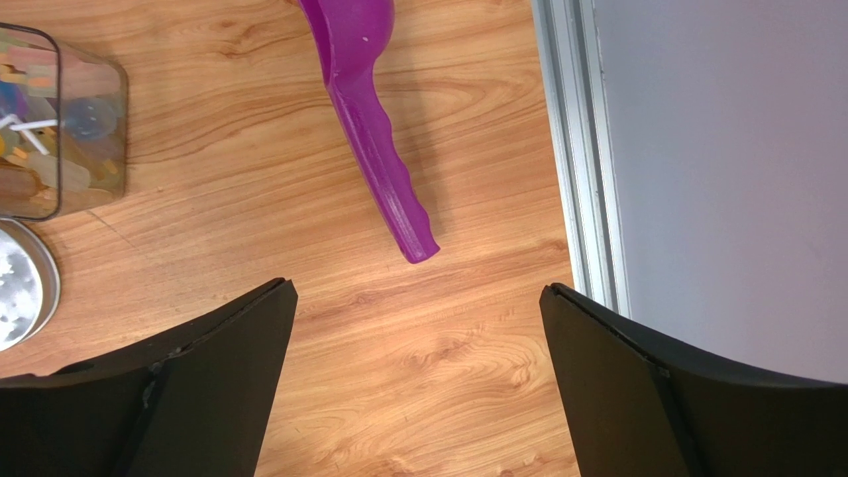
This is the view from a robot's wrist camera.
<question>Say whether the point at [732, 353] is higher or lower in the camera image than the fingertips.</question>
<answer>Lower.</answer>
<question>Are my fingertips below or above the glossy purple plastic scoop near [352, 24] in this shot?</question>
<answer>Below.</answer>
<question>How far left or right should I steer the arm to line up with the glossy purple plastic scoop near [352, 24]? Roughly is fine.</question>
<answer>3 cm left.</answer>
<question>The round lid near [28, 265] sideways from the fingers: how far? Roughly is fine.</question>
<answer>21 cm left.</answer>
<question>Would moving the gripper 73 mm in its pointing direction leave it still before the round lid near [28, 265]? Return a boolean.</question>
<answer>False</answer>
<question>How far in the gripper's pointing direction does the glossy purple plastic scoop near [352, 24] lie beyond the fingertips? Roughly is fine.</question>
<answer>14 cm.</answer>
